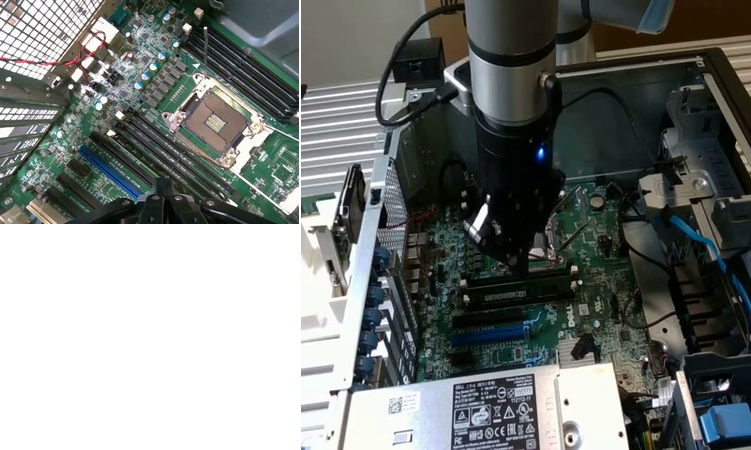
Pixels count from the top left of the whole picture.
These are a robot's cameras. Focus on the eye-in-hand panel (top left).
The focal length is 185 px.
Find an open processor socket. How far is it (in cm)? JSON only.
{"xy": [217, 122], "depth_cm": 20.5}
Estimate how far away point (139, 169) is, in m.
0.21
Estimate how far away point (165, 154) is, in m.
0.21
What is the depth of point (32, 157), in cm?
21.6
